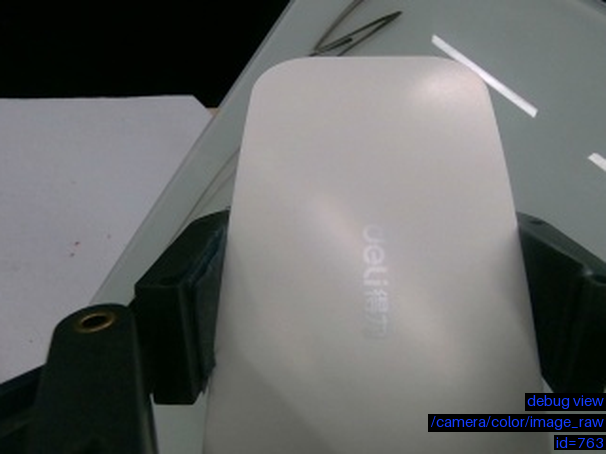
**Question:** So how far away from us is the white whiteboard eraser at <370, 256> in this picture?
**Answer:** 8.5 cm

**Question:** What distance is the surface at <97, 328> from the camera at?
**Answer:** 6.6 cm

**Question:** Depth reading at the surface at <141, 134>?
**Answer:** 45.5 cm

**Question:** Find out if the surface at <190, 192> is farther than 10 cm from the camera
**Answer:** yes

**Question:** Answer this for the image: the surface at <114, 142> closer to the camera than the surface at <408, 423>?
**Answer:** no

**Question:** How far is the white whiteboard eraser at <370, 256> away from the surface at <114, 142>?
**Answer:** 41.0 cm

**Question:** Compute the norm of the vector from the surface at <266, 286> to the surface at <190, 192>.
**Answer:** 10.3 cm

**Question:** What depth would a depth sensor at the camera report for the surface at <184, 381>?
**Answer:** 7.3 cm

